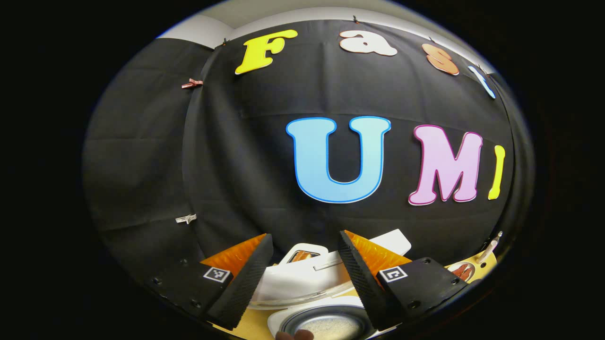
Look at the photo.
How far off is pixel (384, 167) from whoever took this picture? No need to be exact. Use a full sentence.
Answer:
Looking through the camera, pixel (384, 167) is about 41 centimeters away.
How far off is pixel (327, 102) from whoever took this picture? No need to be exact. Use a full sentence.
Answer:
Looking through the camera, pixel (327, 102) is about 42 centimeters away.
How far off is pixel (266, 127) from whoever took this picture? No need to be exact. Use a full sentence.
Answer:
Looking through the camera, pixel (266, 127) is about 48 centimeters away.
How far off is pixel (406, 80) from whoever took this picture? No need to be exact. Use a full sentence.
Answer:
Looking through the camera, pixel (406, 80) is about 34 centimeters away.
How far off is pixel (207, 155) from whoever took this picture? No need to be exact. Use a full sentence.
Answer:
Looking through the camera, pixel (207, 155) is about 54 centimeters away.
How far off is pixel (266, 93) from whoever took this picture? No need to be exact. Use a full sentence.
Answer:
Looking through the camera, pixel (266, 93) is about 46 centimeters away.
